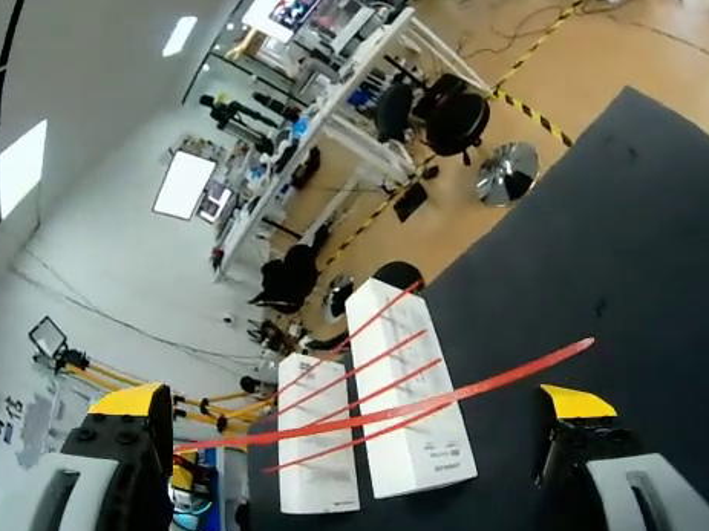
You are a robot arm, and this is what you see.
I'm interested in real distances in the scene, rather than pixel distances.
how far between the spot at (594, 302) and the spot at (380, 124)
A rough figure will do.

115 cm.

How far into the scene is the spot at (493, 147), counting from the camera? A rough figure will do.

154 cm.

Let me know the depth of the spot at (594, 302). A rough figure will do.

27 cm.

